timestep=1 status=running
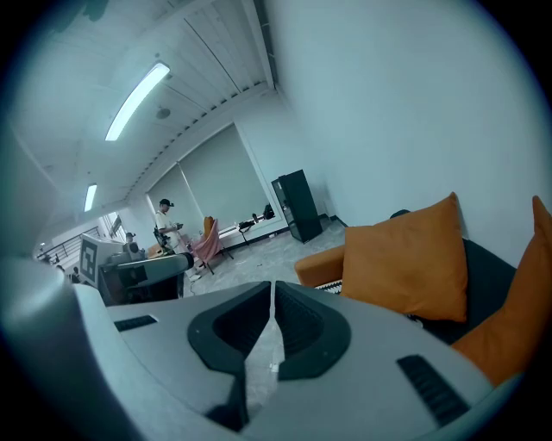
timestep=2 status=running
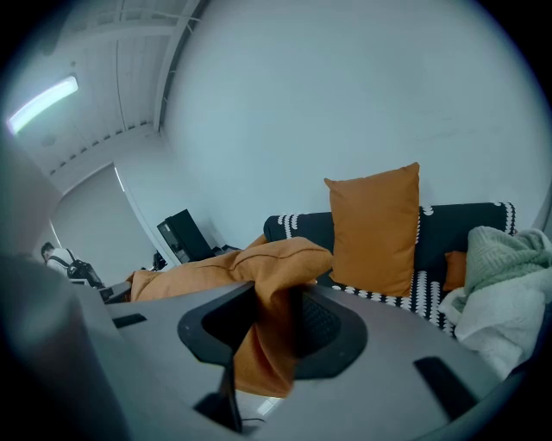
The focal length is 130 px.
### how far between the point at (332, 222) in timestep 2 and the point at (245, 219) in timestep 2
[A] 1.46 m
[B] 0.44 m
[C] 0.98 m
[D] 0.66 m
[C]

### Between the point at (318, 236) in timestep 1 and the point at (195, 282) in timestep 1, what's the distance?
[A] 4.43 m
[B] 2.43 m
[B]

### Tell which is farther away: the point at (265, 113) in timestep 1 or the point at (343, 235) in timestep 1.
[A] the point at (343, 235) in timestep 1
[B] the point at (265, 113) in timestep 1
[B]

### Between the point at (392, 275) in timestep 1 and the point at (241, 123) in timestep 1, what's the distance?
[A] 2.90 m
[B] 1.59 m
[A]

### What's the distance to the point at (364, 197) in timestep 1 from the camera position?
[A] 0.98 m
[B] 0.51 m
[A]

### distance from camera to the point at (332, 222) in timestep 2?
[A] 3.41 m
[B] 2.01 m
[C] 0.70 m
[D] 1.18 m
[C]

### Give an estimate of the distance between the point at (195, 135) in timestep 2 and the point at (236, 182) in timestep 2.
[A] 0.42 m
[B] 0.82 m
[B]

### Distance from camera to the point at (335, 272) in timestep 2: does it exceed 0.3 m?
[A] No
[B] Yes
[B]

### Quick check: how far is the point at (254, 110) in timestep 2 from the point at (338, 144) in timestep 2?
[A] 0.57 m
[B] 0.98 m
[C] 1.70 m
[A]

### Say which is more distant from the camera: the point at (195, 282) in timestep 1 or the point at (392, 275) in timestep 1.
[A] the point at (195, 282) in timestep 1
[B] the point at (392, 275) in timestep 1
[A]

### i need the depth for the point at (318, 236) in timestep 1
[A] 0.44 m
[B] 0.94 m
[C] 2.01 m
[C]

